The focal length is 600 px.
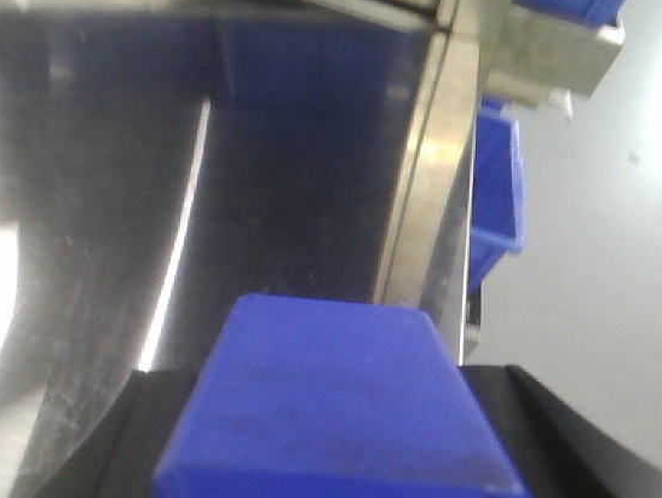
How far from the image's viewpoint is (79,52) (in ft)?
1.65

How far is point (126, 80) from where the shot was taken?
1.588 ft

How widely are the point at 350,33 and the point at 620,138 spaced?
1.41m

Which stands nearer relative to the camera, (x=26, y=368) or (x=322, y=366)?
(x=322, y=366)

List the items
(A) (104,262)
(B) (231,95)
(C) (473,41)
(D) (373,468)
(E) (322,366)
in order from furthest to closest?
(C) (473,41) → (B) (231,95) → (A) (104,262) → (E) (322,366) → (D) (373,468)

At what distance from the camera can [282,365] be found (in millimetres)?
90

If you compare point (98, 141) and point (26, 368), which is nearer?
point (26, 368)

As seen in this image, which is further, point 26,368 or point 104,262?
point 104,262

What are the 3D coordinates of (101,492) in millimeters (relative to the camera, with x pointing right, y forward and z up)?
(-30, 78, -31)

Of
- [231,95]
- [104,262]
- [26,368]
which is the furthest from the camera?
[231,95]

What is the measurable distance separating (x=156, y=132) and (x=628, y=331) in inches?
47.94

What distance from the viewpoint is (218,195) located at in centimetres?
41.0

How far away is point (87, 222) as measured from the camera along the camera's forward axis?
1.253 ft

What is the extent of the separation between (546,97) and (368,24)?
8.84 inches

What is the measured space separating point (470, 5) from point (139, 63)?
302 millimetres

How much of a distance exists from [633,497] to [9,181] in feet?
1.37

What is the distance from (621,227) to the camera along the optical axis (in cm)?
150.9

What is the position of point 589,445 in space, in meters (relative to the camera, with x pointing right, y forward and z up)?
(0.035, 0.083, -0.027)

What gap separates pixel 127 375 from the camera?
0.32 m

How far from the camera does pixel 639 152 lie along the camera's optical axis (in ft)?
5.56

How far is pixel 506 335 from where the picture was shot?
130.8 cm

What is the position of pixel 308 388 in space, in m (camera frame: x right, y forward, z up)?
(-0.003, 0.084, -0.020)

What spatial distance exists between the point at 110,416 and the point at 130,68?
1.501ft
